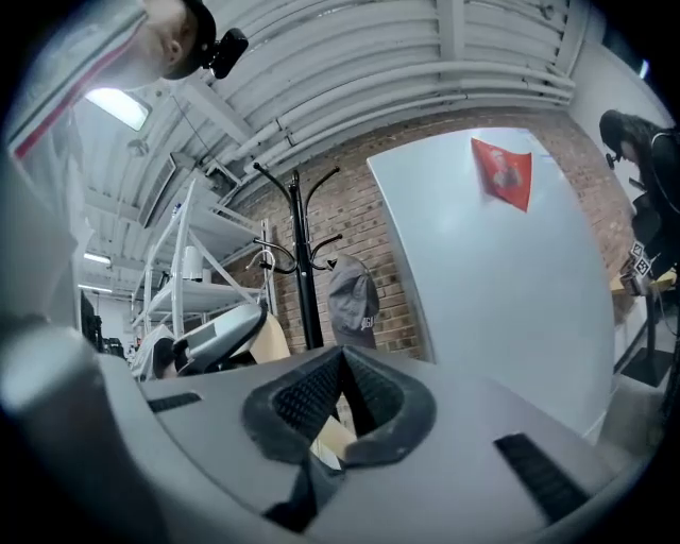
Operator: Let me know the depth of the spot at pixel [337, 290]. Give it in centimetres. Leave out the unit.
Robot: 37.7
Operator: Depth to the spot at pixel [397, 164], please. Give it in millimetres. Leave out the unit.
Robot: 301
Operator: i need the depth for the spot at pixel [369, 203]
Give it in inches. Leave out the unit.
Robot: 39.1
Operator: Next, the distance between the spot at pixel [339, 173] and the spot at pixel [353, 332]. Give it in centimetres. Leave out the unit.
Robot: 116.1
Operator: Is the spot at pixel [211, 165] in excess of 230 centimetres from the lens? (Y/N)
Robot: N
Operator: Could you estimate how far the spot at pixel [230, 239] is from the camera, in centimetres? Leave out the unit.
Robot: 108.1
